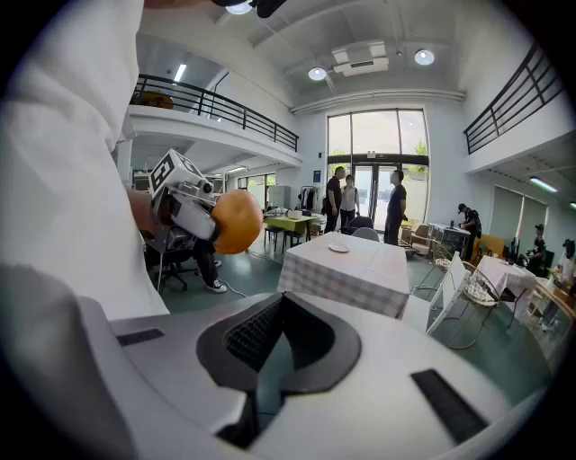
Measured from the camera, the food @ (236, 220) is 155 millimetres away.
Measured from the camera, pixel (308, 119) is 4663 millimetres away.
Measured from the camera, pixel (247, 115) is 3136 millimetres away.
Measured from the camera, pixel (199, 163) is 4426 millimetres away.
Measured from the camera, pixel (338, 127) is 4268 millimetres away.
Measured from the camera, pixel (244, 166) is 5054 millimetres away.
